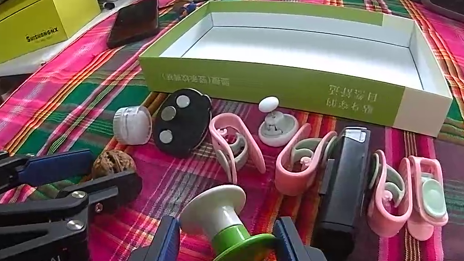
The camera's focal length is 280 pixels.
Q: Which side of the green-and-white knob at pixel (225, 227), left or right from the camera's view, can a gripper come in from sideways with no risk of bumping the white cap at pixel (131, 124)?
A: right
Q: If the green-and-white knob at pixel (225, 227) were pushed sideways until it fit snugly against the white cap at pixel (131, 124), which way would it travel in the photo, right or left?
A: left
